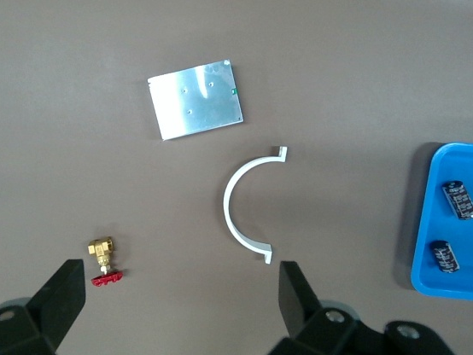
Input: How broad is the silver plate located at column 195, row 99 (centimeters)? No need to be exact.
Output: Around 13 centimeters.
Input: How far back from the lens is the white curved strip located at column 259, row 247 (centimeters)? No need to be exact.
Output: Around 56 centimeters.
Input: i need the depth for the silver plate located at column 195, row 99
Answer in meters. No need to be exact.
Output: Around 0.51 meters.
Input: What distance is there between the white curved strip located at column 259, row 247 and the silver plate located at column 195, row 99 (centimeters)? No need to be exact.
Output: Around 27 centimeters.
